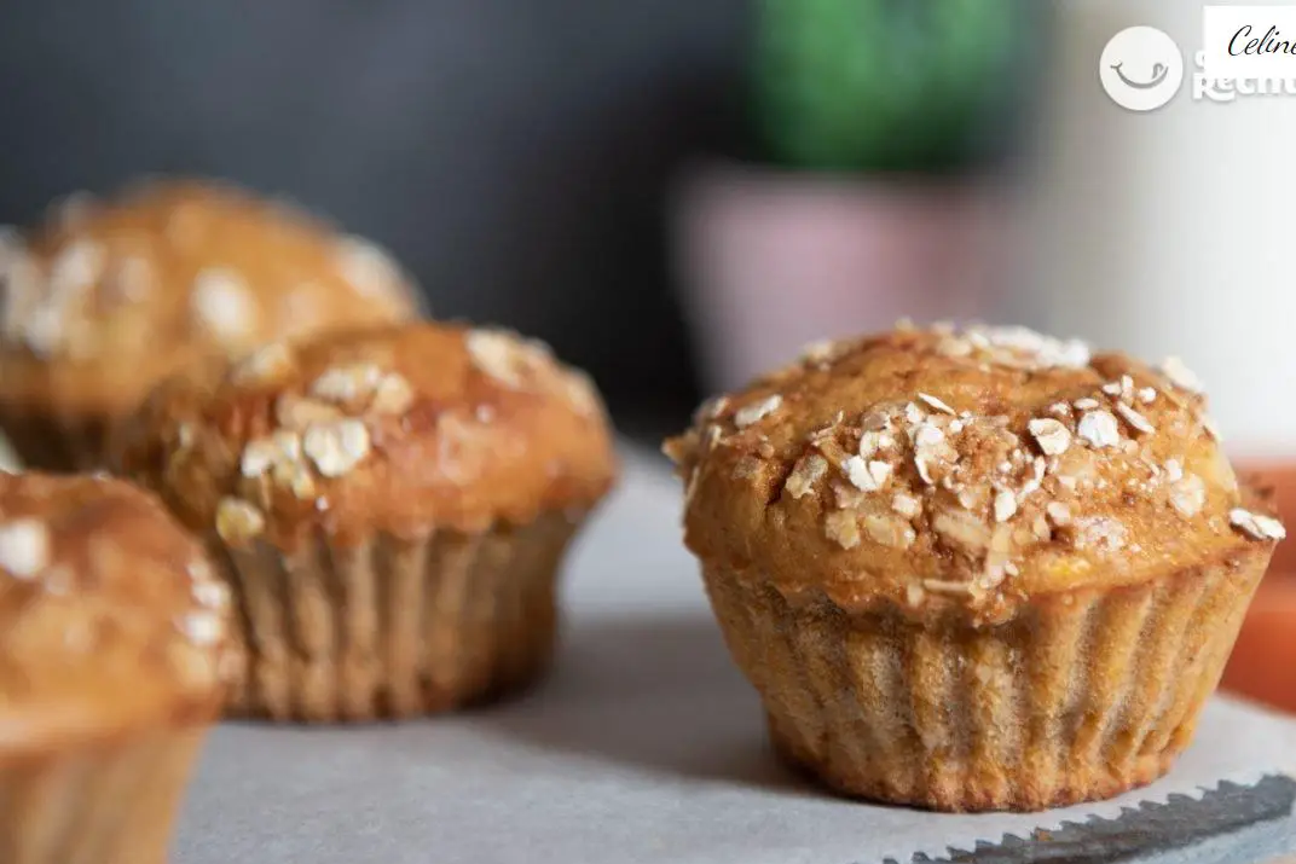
Q: What's the minimum gripper opening that fits around the blurred muffin in background at (383, 510) (mm)? Just the number.
A: 67
Q: Guess the length of the pink pot at (827, 261). Give it in mm. Just the number.
A: 80
Q: How long would the crumbly muffin crust at (962, 474) be if I held it up to a ruler (mm)? Just the number.
A: 73
Q: Can the hand, opened 100 mm, get around the golden brown muffin at (975, 563)? (yes/no)
A: yes
Q: Tell which is farther away: the golden brown muffin at (975, 563) or the blurred muffin in background at (383, 510).
A: blurred muffin in background
Q: Next, the distance between the pink pot at (827, 261) and the blurred muffin in background at (383, 510). Give it in mm. Just the number.
A: 264
